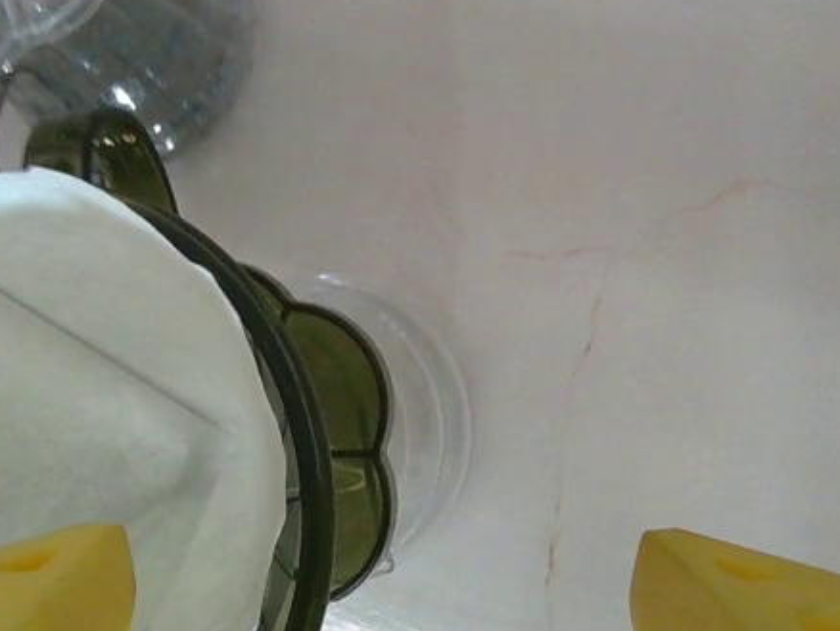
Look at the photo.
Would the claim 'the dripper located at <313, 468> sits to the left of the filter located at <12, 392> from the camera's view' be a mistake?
yes
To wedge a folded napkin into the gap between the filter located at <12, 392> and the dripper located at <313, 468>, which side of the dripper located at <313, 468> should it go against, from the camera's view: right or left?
left
